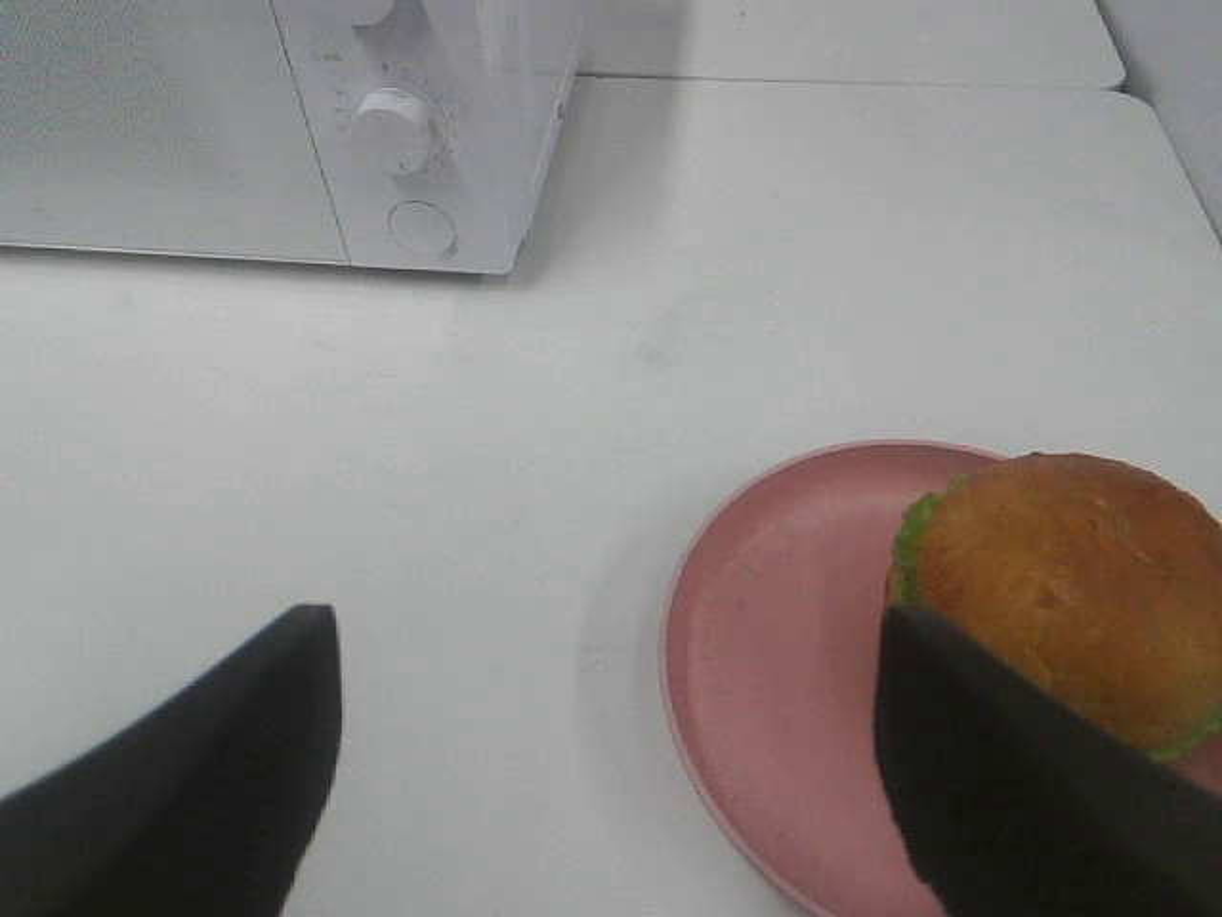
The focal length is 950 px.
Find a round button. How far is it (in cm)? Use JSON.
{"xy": [422, 228], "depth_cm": 51.2}
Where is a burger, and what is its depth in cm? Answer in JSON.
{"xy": [1075, 564], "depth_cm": 27.0}
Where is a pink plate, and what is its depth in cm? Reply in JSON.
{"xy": [770, 635], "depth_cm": 38.0}
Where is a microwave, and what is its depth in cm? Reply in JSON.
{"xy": [325, 132], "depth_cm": 47.4}
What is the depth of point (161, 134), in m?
0.487
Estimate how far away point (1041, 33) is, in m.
0.720
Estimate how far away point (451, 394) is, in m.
0.488
